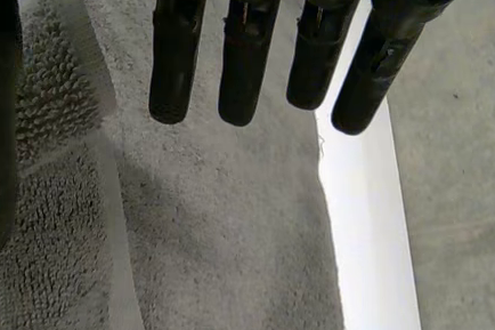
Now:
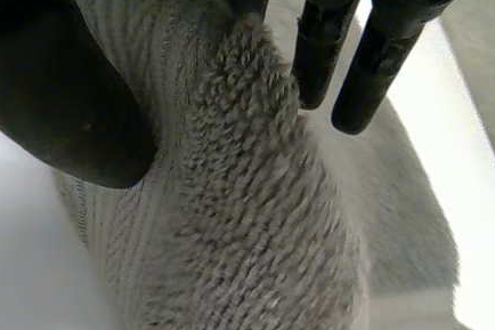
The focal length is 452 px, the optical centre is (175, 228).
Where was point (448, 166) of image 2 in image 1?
[368, 263]
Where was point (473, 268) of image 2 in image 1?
out of view
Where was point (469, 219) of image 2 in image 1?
[374, 317]
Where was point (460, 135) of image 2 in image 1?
[385, 237]
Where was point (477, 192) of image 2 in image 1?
[387, 294]
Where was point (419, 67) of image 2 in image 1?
[363, 167]
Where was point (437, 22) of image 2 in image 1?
[390, 131]
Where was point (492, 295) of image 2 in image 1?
out of view
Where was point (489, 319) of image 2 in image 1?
out of view
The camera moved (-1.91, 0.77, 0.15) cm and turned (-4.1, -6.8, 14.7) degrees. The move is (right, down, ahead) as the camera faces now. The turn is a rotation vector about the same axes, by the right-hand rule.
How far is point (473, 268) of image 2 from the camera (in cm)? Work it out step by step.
In image 1: out of view, so can't triangulate
Estimated depth: about 47.8 cm
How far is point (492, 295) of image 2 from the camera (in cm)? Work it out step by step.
In image 1: out of view, so can't triangulate
Estimated depth: about 47.7 cm
